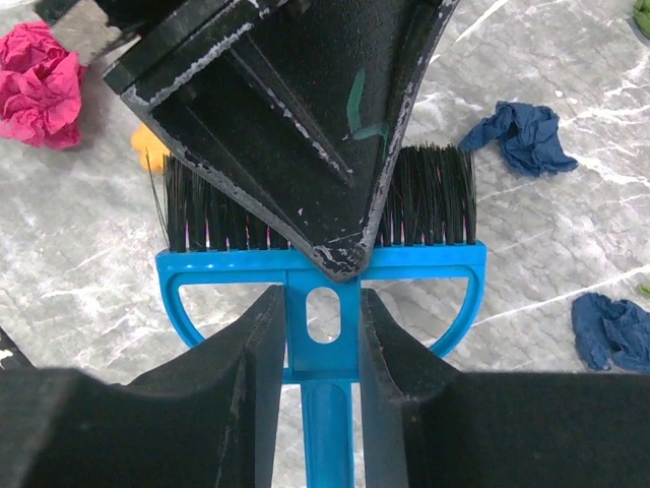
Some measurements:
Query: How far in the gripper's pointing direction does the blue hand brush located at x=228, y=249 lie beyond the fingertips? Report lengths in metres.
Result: 0.008 metres
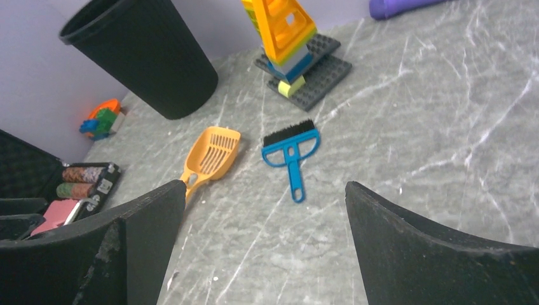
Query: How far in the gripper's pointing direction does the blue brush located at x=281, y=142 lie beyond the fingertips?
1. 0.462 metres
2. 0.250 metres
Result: 2
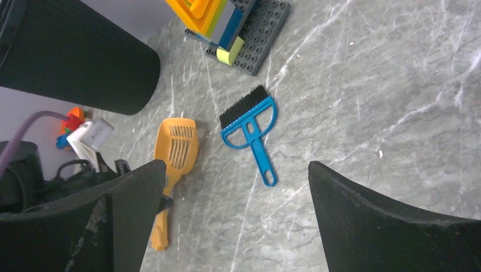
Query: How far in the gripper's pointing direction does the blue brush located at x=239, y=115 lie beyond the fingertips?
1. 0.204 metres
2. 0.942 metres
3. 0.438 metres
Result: 1
